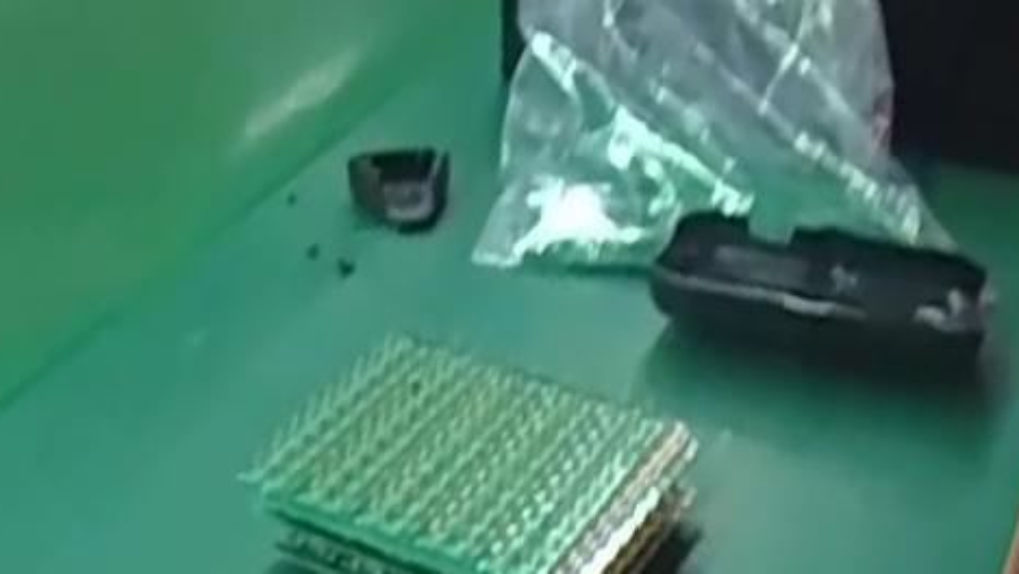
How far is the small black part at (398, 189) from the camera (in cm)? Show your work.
Endpoints: (349, 187), (448, 187)
Real span ≈ 3.7 cm
Span in the image = 448 − 349 = 99 px
Focal length ≈ 1610 px
Distance from the camera = focal length × real span ÷ span in the image = 1610 × 3.7 ÷ 99 = 60.2 cm
